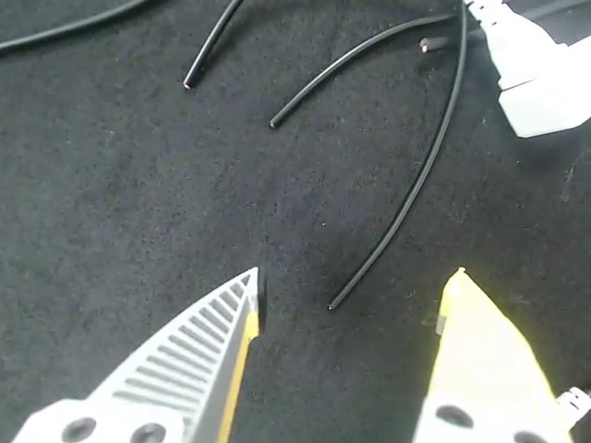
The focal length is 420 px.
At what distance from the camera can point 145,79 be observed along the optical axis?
0.519 ft

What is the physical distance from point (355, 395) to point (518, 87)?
13.4 centimetres

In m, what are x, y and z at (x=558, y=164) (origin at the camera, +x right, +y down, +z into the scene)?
(0.113, -0.021, 0.174)

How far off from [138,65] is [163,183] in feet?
0.147

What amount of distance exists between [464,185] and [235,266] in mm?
98

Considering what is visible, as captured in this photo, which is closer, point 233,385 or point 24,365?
point 233,385

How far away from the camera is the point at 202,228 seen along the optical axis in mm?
163

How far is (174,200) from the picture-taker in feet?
0.529

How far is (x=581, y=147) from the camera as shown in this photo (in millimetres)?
175

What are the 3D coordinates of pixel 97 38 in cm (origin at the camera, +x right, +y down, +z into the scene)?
(-7.0, -6.6, 15.6)

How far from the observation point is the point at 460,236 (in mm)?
172

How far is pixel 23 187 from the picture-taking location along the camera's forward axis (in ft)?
0.514

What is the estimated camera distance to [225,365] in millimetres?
94

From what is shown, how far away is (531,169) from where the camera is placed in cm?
17.3

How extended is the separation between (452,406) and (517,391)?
15 mm

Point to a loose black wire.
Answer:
(411, 197)

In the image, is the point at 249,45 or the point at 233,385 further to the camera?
the point at 249,45
